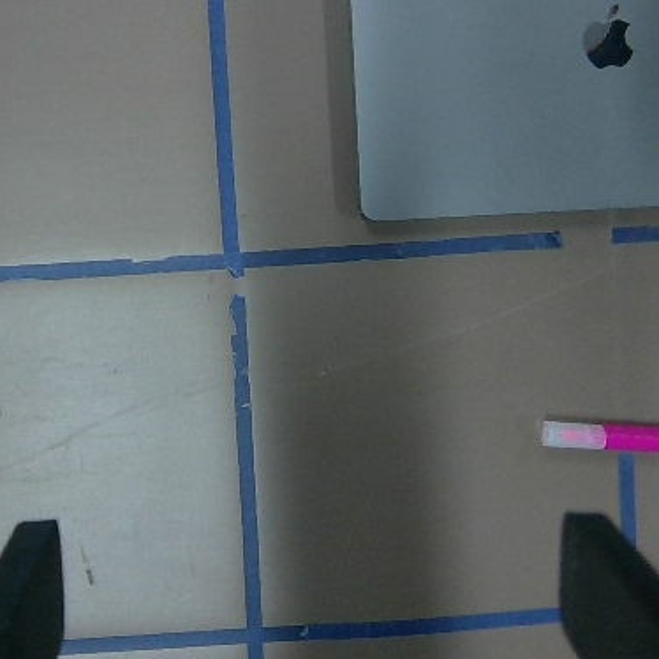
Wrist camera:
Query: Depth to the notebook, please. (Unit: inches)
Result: 19.6 inches
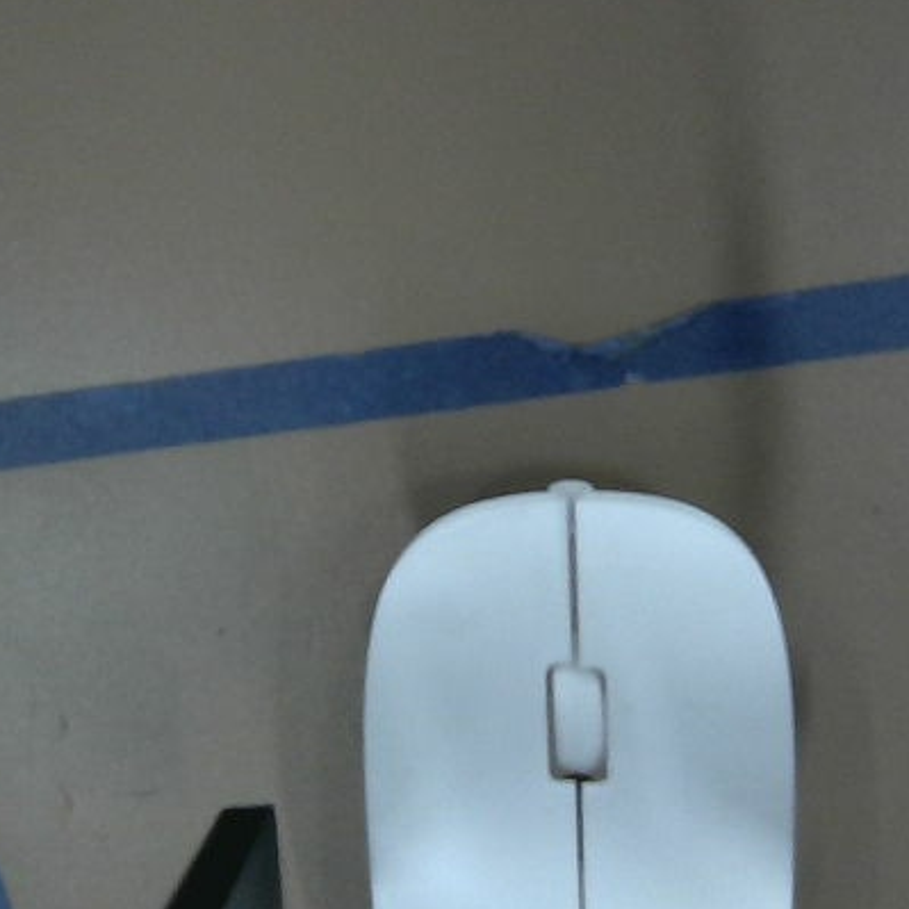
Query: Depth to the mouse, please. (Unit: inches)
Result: 5.4 inches
